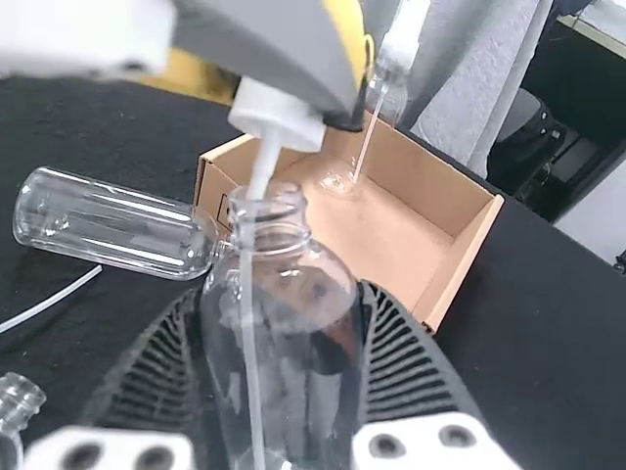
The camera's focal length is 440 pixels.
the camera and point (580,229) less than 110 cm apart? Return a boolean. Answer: false
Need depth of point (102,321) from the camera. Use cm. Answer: 22.1 cm from the camera.
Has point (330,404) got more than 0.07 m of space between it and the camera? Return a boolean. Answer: true
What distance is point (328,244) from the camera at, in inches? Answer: Approximately 12.1 in.
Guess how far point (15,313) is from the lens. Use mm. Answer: Estimated at 211 mm.
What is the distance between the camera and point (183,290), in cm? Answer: That's 24.6 cm.
